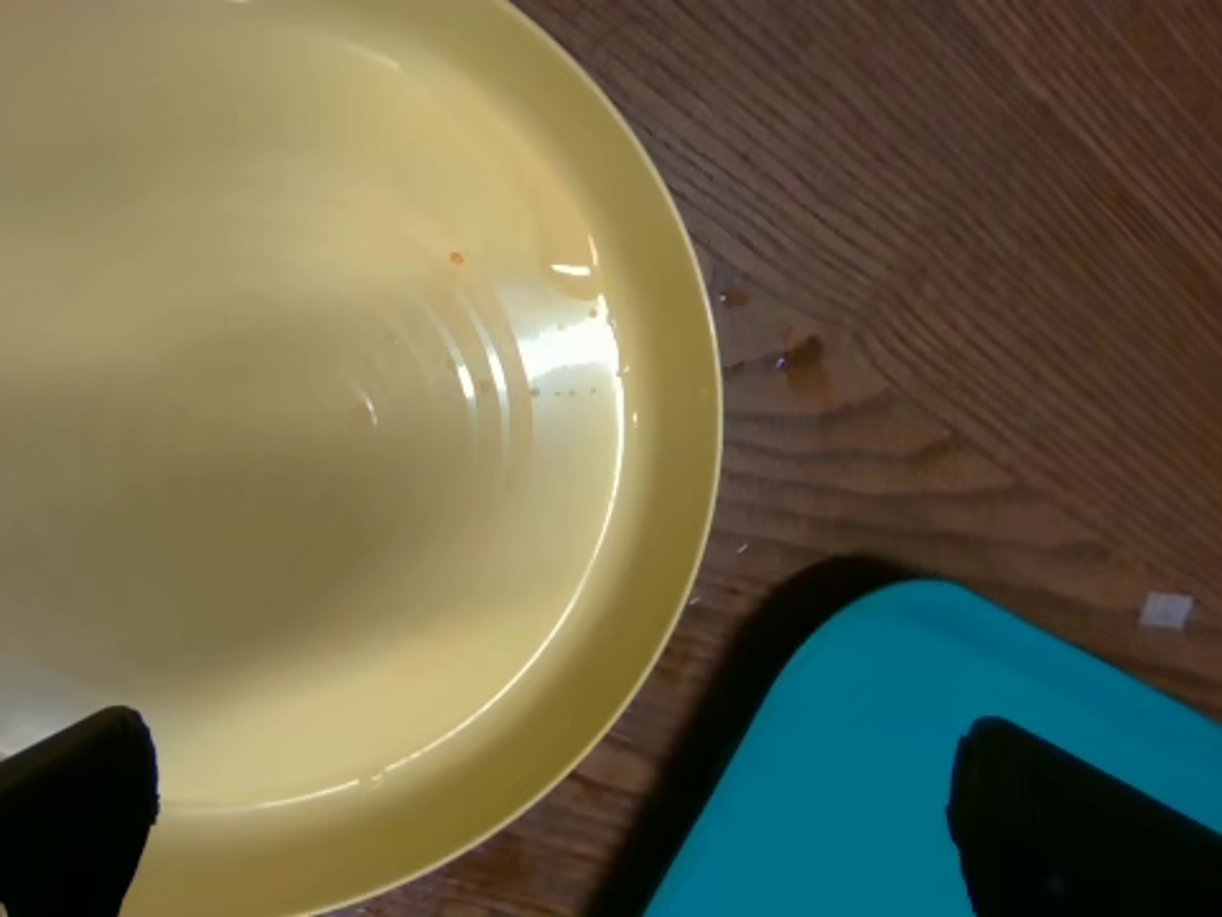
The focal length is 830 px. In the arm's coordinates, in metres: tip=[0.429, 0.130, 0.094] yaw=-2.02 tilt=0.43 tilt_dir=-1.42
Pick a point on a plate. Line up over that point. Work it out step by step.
Plate: pixel (194, 383)
Going straight down, the gripper lands at: (394, 521)
Gap right in the picture ≈ -0.039 m
Gap up in the picture ≈ 0.032 m
Picture right, in the arm's axes = (cos(yaw), sin(yaw)) = (cos(-2.02), sin(-2.02)) = (-0.434, -0.901)
Picture up, in the arm's axes = (-sin(yaw), cos(yaw)) = (0.901, -0.434)
Move = gap right × picture right + gap up × picture up = -0.039 × (-0.434, -0.901) + 0.032 × (0.901, -0.434) = (0.046, 0.021) m
Target = tip + move = (0.429, 0.130) + (0.046, 0.021) = (0.475, 0.151) m
Distance to move = √(0.046² + 0.021²) = 0.051 m
Lined up already (within 0.02 m)? 0.051 ≥ 0.02, so no
